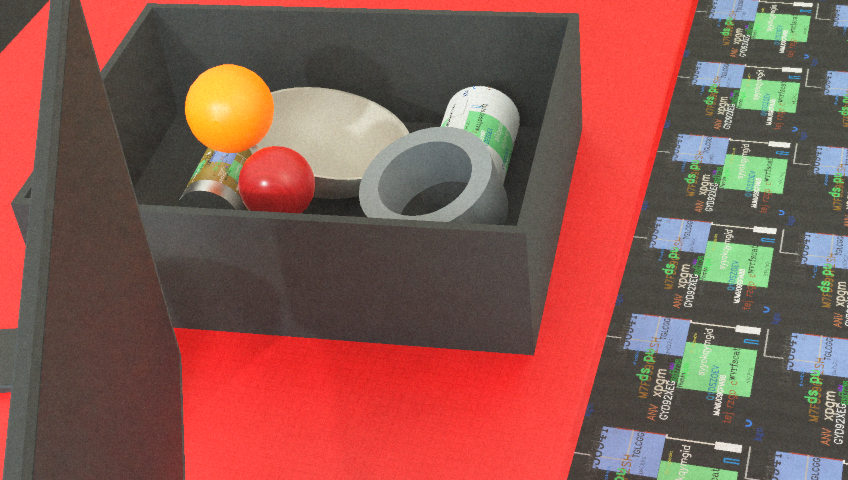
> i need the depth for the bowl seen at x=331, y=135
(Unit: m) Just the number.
1.29
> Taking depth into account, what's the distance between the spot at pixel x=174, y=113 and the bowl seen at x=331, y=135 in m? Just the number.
0.18
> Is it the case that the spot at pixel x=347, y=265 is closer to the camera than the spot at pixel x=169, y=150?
Yes.
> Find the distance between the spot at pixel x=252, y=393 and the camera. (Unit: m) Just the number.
1.08
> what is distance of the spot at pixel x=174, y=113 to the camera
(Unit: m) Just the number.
1.37
